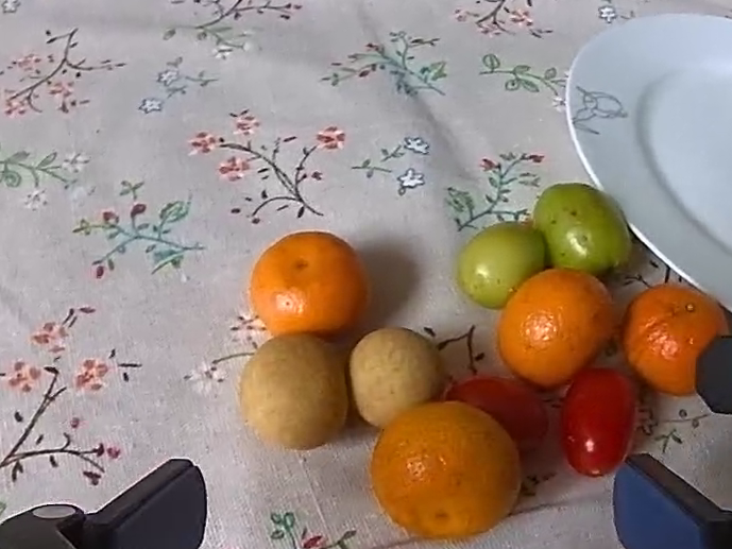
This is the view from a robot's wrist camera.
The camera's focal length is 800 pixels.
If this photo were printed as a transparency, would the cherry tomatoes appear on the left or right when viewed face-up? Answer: right
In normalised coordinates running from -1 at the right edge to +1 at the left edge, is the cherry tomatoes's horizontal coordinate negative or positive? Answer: negative
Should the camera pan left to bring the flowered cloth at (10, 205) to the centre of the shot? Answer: yes
